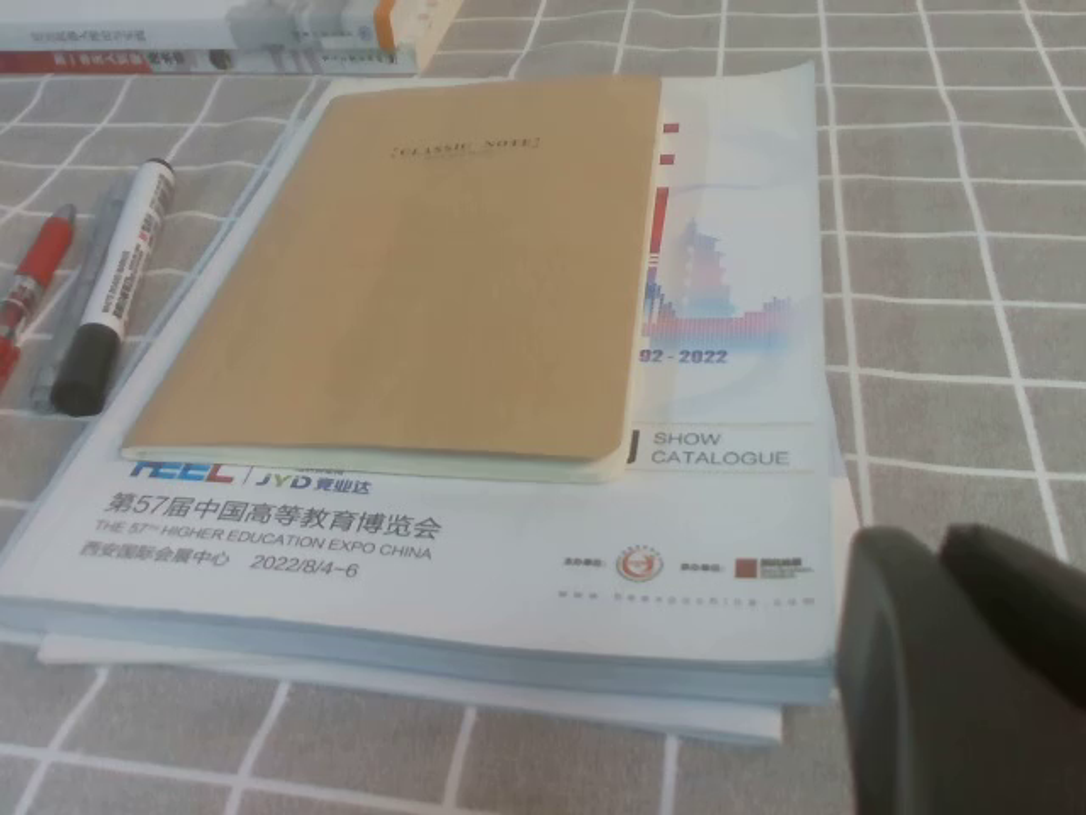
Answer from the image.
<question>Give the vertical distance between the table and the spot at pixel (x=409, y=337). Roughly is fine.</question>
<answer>Approx. 25 mm</answer>
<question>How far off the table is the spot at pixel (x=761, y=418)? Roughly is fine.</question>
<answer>Approx. 16 mm</answer>
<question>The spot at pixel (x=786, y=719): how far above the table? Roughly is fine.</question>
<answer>Approx. 0 mm</answer>
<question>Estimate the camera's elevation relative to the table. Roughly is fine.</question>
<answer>Approx. 216 mm</answer>
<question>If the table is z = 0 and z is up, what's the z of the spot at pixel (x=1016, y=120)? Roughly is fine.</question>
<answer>Approx. 0 mm</answer>
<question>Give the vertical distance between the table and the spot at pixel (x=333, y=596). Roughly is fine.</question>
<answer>Approx. 16 mm</answer>
